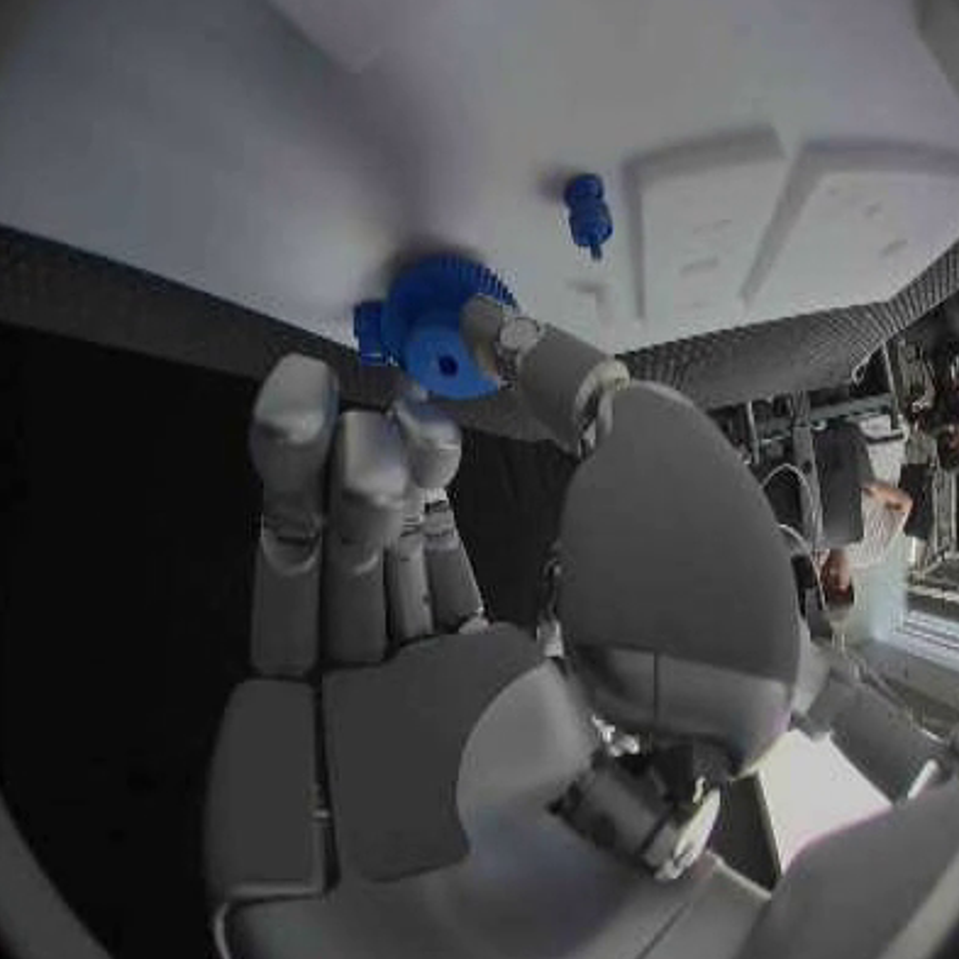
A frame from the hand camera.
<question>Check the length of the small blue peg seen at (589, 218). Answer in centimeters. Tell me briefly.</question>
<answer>Estimated 2.4 centimetres.</answer>
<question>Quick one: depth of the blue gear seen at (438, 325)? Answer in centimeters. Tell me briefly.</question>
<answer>The depth is 11.7 centimetres.</answer>
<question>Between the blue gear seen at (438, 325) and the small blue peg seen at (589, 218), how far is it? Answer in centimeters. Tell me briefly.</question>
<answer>Roughly 6.0 centimetres in a straight line.</answer>
